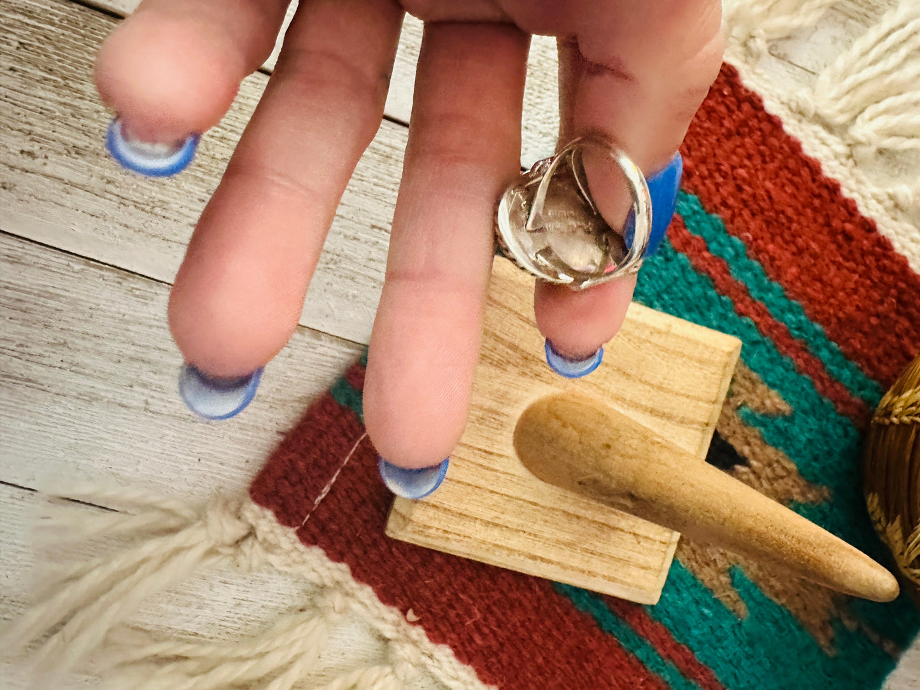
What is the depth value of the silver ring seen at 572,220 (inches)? 6.1
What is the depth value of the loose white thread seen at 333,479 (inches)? 8.5
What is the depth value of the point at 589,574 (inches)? 8.1
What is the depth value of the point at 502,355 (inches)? 7.8
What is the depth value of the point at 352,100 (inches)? 6.0
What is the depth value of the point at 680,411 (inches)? 8.0
